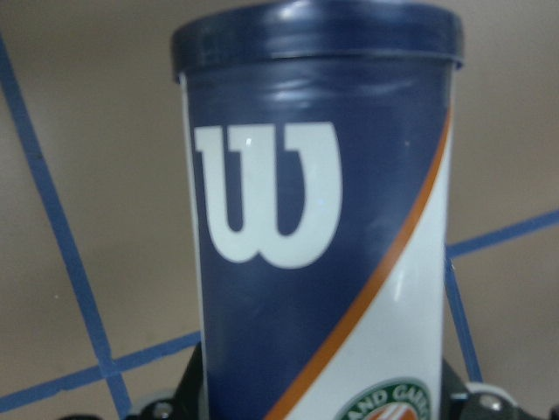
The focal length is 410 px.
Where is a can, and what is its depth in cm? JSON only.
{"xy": [317, 107], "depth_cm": 8.2}
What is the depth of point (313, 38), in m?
0.08
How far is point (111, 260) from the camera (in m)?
0.26
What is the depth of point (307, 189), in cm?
8.5
